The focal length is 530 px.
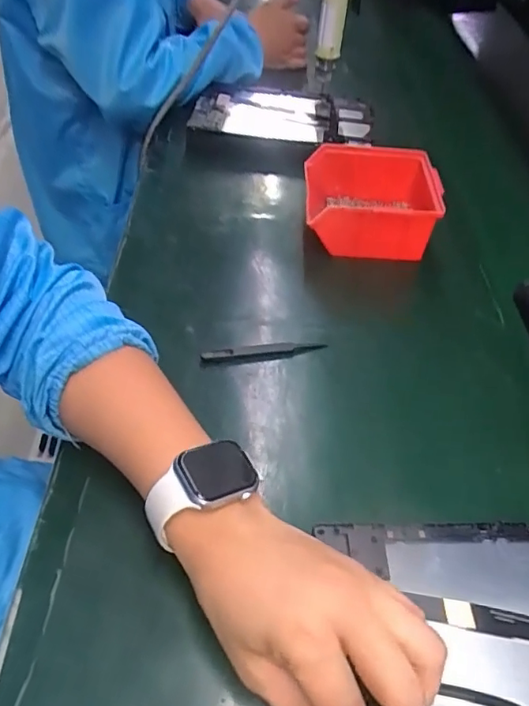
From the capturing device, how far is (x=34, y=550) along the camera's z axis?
1.141 feet

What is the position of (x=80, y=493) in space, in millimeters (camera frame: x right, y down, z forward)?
(-127, 98, 366)

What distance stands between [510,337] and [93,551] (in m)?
0.40

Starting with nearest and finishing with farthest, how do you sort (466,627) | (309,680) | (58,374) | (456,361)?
(309,680) < (466,627) < (58,374) < (456,361)

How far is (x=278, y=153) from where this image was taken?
2.124 feet

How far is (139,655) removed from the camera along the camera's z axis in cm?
31.2

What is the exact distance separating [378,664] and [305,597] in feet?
0.14

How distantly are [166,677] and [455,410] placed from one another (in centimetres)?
34.3

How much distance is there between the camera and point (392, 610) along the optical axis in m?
0.26

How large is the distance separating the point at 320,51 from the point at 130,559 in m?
0.63

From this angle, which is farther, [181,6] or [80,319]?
[181,6]

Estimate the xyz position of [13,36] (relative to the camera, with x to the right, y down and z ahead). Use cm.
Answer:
(-31.6, -39.8, 66.3)

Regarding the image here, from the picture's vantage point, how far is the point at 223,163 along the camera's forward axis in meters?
0.67

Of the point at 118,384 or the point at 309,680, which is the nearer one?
the point at 309,680

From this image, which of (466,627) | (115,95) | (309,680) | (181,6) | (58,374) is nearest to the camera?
(309,680)

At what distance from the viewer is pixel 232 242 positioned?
55.5 centimetres

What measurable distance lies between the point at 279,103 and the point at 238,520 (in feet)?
2.03

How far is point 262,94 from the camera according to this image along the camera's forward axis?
721mm

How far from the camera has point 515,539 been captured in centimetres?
34.1

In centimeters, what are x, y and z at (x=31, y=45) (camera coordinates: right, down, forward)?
(-29.7, -39.3, 67.4)

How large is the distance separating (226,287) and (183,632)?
0.31 meters

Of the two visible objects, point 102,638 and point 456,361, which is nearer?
point 102,638

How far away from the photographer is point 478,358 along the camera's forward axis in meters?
0.51
